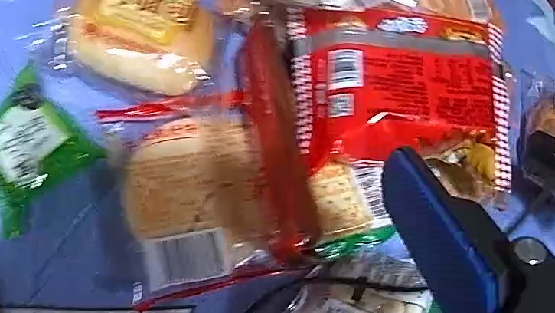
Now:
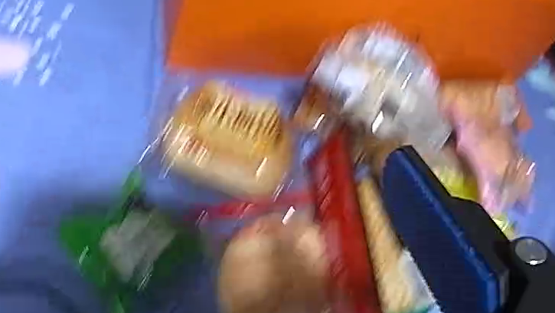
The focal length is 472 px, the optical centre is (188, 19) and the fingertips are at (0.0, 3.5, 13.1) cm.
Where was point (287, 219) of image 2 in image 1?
[205, 120]
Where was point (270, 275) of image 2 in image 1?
[185, 188]
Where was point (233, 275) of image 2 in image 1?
[141, 185]
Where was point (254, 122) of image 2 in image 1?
[161, 7]
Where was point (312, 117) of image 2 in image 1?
[238, 5]
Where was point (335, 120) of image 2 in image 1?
[265, 8]
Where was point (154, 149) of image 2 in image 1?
[50, 39]
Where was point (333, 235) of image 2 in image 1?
[260, 141]
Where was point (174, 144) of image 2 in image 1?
[71, 33]
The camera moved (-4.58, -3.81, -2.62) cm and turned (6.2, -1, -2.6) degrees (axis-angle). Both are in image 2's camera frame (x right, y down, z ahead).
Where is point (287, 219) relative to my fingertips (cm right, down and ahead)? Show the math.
Match in image 1: (205, 120)
Lens distortion: too large to triangulate
Depth ≈ 24.6 cm
Right of the camera ≈ 5.6 cm
Down from the camera ≈ 11.2 cm
From the fingertips = (right, down, depth) − fingertips = (5.6, 11.2, 24.6) − (0.0, 3.5, 13.1) = (5.6, 7.7, 11.5) cm
Between the fingers? no
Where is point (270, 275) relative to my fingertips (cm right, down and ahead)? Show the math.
Match in image 1: (185, 188)
Lens distortion: too large to triangulate
Depth ≈ 21.9 cm
Right of the camera ≈ 4.3 cm
Down from the camera ≈ 13.4 cm
From the fingertips = (right, down, depth) − fingertips = (4.3, 13.4, 21.9) − (0.0, 3.5, 13.1) = (4.3, 9.9, 8.8) cm
Between the fingers? no
